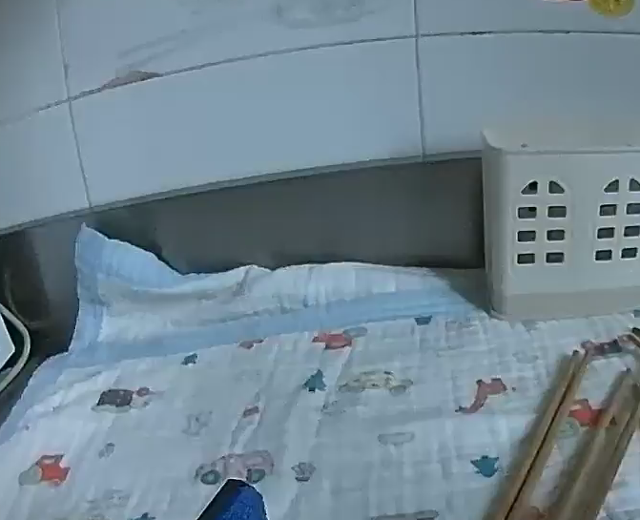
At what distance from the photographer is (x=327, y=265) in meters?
0.516

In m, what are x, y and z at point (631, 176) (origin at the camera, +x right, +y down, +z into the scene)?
(0.222, -0.065, 0.381)

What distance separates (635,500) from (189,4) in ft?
1.660

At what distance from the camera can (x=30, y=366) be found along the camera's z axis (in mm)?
533

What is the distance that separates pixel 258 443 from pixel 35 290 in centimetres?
35.9

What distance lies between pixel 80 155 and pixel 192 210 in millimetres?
135

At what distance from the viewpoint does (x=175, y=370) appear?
0.469 metres

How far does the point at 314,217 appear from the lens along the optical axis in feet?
1.733

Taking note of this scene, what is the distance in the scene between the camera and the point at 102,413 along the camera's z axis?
42.7cm

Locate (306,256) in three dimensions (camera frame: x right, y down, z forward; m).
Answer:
(-0.012, -0.004, 0.541)

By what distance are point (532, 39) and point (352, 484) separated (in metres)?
0.391

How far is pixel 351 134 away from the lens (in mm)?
517

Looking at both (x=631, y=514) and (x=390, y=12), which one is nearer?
(x=631, y=514)

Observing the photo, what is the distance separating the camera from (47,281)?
22.88 inches

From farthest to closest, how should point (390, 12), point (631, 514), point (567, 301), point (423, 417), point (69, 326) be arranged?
point (69, 326) → point (390, 12) → point (567, 301) → point (423, 417) → point (631, 514)

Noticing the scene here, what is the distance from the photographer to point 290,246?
539 millimetres

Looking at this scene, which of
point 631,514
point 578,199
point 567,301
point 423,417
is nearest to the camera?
point 631,514

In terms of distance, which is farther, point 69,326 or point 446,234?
point 69,326

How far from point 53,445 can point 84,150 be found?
274 mm

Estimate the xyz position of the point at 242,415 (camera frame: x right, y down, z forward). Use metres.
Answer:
(-0.057, 0.105, 0.399)

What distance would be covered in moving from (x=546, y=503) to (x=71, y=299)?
1.641ft

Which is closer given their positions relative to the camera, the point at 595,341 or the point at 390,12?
the point at 595,341

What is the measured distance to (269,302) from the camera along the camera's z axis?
51.3 centimetres
